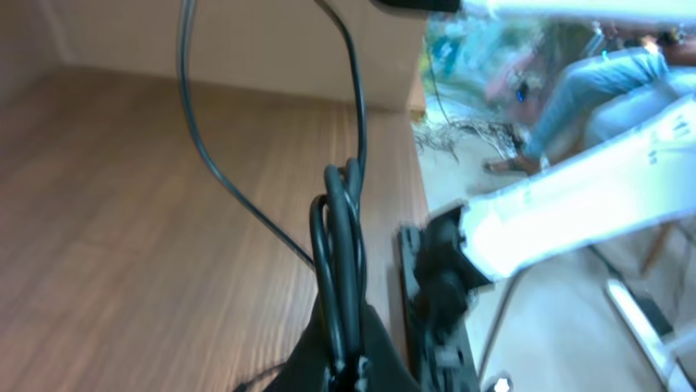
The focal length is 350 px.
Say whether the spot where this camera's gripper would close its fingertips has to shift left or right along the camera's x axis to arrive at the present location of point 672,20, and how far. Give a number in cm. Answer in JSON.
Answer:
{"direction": "right", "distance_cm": 17.8}

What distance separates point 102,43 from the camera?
78.0 cm

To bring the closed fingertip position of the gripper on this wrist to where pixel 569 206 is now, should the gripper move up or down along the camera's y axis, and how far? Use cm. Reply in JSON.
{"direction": "up", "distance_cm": 2.6}

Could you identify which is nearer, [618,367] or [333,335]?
[333,335]

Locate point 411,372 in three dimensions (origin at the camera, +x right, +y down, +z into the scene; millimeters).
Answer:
(72, 199, 398)

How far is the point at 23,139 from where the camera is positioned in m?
0.597

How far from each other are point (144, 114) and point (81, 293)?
401 millimetres

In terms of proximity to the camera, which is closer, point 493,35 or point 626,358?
point 626,358

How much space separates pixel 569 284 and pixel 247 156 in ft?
5.308

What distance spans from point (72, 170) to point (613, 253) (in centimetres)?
215.0

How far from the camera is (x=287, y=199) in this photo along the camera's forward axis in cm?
58.0

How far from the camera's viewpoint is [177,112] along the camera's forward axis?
0.717 meters

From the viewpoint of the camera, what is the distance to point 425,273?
1.195 ft

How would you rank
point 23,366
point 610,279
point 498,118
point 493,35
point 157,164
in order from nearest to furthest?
point 23,366
point 157,164
point 610,279
point 493,35
point 498,118

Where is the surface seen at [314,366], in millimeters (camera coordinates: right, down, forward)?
(-6, 29, 61)

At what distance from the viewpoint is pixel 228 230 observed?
51.9 centimetres

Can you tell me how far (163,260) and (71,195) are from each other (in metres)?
0.201

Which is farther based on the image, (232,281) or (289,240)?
(289,240)

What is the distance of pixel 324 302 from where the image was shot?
0.267ft

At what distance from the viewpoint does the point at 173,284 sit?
0.445 meters

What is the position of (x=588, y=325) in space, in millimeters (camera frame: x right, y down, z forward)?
(1018, 541, 1475)

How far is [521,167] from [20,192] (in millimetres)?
2216

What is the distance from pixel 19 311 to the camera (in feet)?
1.298

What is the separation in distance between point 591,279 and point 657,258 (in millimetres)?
353

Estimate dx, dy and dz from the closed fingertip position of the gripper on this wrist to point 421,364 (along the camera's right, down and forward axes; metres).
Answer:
(0.081, 0.150, 0.290)

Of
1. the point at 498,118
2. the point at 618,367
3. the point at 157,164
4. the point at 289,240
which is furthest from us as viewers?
the point at 498,118

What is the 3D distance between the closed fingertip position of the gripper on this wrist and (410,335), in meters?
0.363
